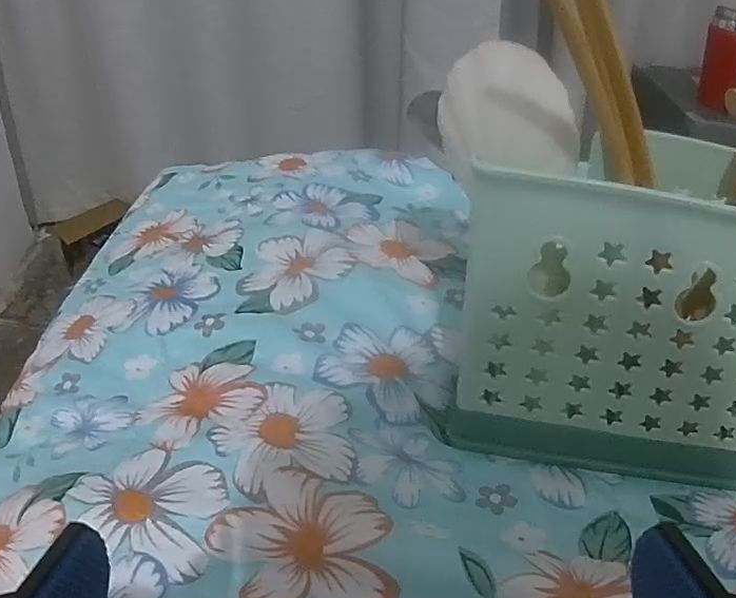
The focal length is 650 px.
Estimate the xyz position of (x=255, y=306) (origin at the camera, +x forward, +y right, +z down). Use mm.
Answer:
(365, -64, 4)

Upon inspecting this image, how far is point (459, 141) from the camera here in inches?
9.80

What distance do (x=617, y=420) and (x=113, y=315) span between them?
29.1cm

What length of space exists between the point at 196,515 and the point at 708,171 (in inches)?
10.21

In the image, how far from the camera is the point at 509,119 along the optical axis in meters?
0.228

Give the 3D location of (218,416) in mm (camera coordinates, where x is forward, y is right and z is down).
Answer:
(294, -70, 54)

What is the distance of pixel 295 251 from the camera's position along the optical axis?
399 mm

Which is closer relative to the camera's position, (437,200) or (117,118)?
(437,200)

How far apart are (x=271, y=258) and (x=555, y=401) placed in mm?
202

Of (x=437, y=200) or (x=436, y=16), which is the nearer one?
(x=437, y=200)

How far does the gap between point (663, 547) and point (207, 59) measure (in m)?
1.276

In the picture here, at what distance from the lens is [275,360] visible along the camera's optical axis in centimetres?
32.9

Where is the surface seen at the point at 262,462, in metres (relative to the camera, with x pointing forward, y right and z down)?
(0.260, -0.044, 0.067)

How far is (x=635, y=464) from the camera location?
0.274 metres

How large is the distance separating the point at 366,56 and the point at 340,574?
3.686 feet

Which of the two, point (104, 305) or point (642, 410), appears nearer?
point (642, 410)

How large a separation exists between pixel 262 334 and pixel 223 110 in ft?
3.373

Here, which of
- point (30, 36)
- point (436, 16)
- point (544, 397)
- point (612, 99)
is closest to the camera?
point (612, 99)

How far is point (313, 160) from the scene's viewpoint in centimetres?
51.4

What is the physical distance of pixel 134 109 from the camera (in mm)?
1256

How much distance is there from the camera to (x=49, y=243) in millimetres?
1393

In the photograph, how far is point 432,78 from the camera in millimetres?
1120

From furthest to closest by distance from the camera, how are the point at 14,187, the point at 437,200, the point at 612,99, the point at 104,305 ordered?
the point at 14,187 > the point at 437,200 > the point at 104,305 > the point at 612,99
